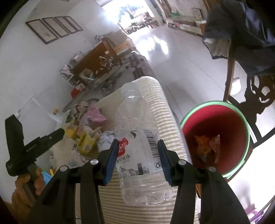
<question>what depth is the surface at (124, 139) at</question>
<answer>120 mm or so.</answer>
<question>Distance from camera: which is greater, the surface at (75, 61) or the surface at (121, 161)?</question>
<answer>The surface at (75, 61) is further.</answer>
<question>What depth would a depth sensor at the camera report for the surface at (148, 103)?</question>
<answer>318 mm or so.</answer>
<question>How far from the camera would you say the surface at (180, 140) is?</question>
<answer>220 mm or so.</answer>
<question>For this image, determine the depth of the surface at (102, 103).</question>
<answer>Roughly 468 mm.</answer>
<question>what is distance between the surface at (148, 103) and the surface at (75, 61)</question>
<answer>Somewhere around 1515 mm.</answer>
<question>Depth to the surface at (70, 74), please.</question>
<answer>Estimated at 1015 mm.</answer>
